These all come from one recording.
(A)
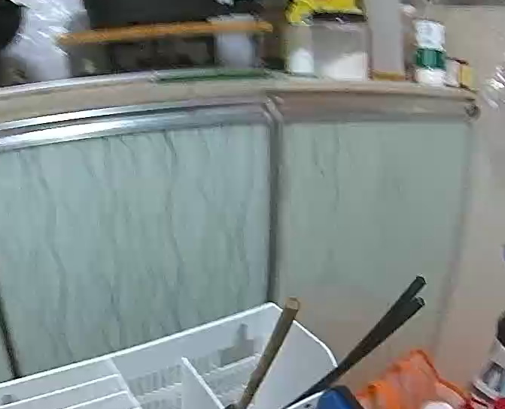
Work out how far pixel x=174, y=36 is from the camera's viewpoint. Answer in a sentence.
The distance from the camera to pixel x=174, y=36 comes out to 92.6cm.
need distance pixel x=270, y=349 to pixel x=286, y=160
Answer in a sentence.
The Euclidean distance from pixel x=270, y=349 to pixel x=286, y=160 measures 51.2cm.
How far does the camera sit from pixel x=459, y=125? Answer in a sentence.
Pixel x=459, y=125 has a depth from the camera of 83.5cm.
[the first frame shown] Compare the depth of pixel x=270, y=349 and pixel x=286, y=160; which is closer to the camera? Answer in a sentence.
In the depth comparison of pixel x=270, y=349 and pixel x=286, y=160, the closer one is pixel x=270, y=349.
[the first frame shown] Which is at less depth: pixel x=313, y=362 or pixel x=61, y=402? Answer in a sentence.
Depth-wise, of pixel x=313, y=362 and pixel x=61, y=402, the nearer is pixel x=61, y=402.
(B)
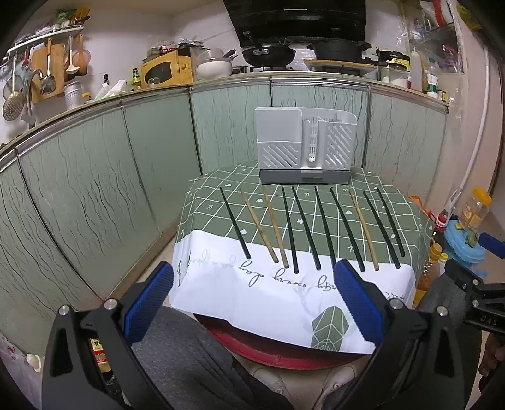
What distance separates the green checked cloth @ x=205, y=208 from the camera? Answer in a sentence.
Looking through the camera, the green checked cloth @ x=205, y=208 is about 40.9cm away.
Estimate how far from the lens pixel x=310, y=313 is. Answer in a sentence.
The camera sees pixel x=310, y=313 at a depth of 21.3cm.
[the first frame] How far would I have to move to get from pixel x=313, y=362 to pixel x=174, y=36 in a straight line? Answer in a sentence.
distance from pixel x=313, y=362 to pixel x=174, y=36 is roughly 79.2cm
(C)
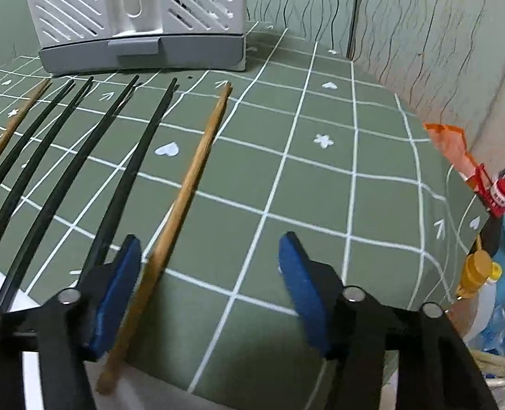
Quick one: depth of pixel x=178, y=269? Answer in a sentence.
The distance between the lens and pixel x=178, y=269 is 13.2cm.
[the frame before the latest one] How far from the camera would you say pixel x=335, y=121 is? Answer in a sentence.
The z-distance from the camera to pixel x=335, y=121 is 44.6cm.
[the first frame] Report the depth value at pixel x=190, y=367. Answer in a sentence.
Pixel x=190, y=367 lies at roughly 30.8cm from the camera.
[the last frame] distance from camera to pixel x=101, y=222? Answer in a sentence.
Pixel x=101, y=222 is at a depth of 14.3cm.
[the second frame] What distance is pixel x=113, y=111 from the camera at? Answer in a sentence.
The picture puts pixel x=113, y=111 at a depth of 51.0cm.
